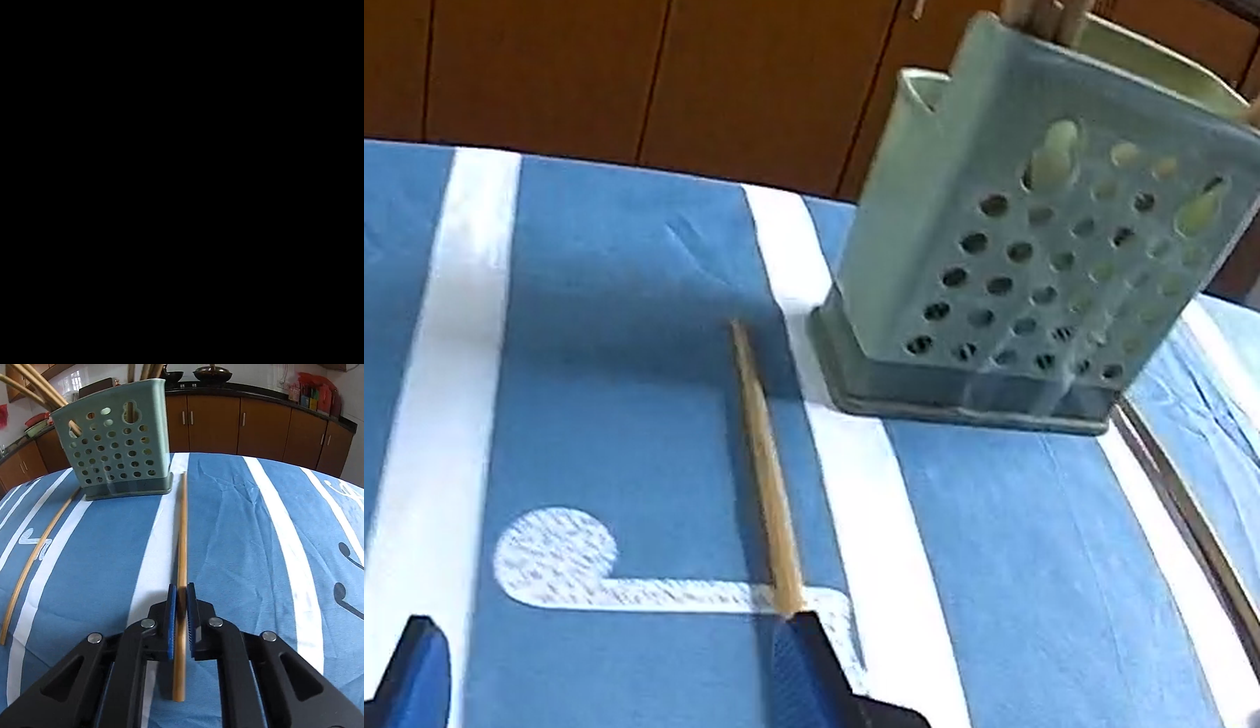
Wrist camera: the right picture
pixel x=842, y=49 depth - 138.7 centimetres
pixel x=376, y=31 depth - 116.0 centimetres
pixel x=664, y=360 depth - 28.1 centimetres
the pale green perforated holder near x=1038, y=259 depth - 26.6 centimetres
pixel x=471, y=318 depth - 26.5 centimetres
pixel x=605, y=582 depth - 20.7 centimetres
